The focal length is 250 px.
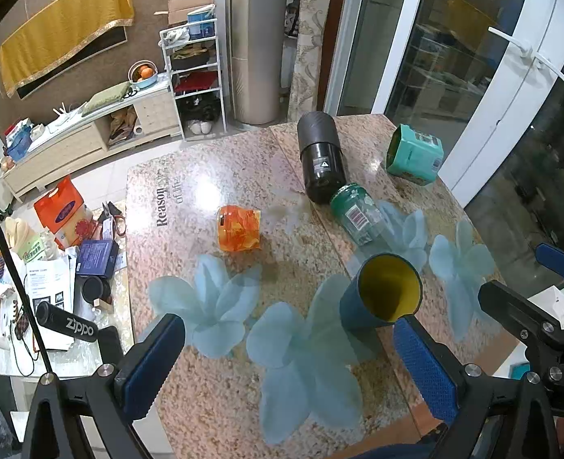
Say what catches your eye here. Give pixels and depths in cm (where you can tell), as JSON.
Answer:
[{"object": "black cylinder", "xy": [321, 158], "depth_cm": 38.1}, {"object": "granite table", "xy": [225, 435], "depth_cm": 23.0}, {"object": "green bottle", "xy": [358, 215], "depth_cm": 34.3}, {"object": "cluttered low table", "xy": [54, 276]}, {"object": "teal box", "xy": [415, 156], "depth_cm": 39.5}, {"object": "orange jar", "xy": [239, 228], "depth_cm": 31.8}]

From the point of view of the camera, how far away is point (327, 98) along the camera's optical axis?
1567mm

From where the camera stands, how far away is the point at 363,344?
0.30m

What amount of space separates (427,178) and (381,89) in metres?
0.85

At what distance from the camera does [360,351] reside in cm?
29.5

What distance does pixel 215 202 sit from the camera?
1.357 feet

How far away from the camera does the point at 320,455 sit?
0.716 ft

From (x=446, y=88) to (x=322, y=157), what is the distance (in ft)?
7.65

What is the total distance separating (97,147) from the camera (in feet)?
4.57

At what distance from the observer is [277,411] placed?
0.25m

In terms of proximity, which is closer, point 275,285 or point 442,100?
point 275,285

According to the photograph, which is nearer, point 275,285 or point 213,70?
point 275,285

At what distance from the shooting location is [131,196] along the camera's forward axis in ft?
1.37

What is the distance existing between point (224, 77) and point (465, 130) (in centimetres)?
142.5

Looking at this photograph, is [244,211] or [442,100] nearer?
[244,211]

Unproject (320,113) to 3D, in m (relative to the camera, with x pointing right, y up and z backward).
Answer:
(0.071, 0.221, -0.436)

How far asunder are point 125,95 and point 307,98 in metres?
1.22

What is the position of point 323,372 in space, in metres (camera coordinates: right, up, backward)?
(0.052, -0.183, -0.281)
